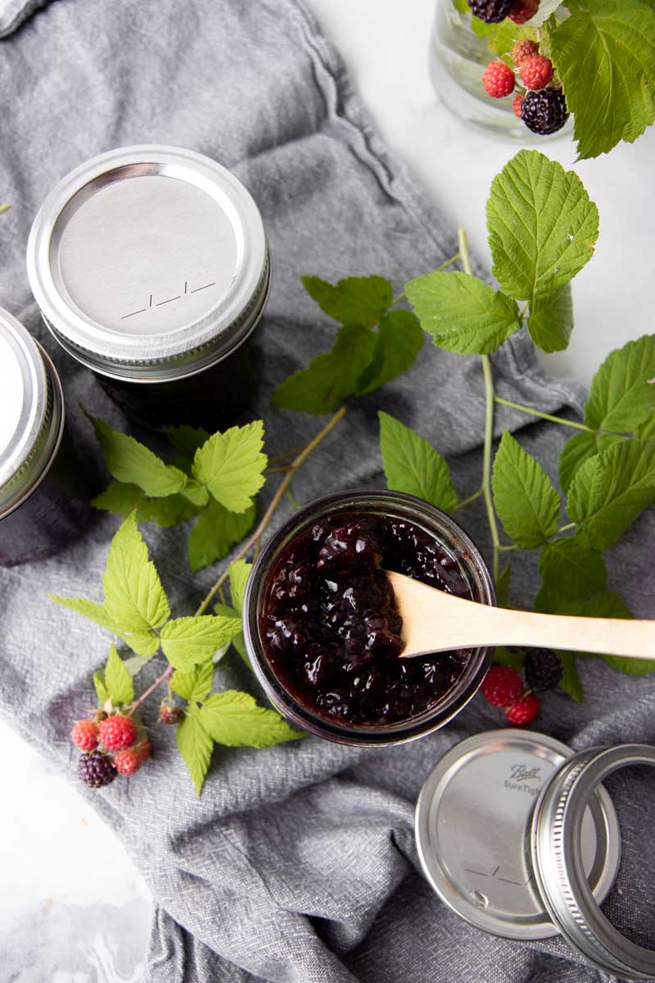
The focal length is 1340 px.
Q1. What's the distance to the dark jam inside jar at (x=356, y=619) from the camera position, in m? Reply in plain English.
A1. Relative to the camera, the dark jam inside jar at (x=356, y=619) sits at a depth of 0.407 metres.

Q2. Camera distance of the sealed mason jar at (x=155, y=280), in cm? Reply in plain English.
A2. The sealed mason jar at (x=155, y=280) sits 43.1 centimetres from the camera.

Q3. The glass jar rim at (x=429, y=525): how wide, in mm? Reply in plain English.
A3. Measured across, the glass jar rim at (x=429, y=525) comes to 78 millimetres.

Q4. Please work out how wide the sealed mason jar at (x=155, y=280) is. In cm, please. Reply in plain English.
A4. The span of the sealed mason jar at (x=155, y=280) from edge to edge is 7.6 centimetres.

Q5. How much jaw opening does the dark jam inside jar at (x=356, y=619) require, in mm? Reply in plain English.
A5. The dark jam inside jar at (x=356, y=619) is approximately 65 millimetres in width.

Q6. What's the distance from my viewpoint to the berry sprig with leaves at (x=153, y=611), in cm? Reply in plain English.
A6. The berry sprig with leaves at (x=153, y=611) sits 44.1 centimetres from the camera.

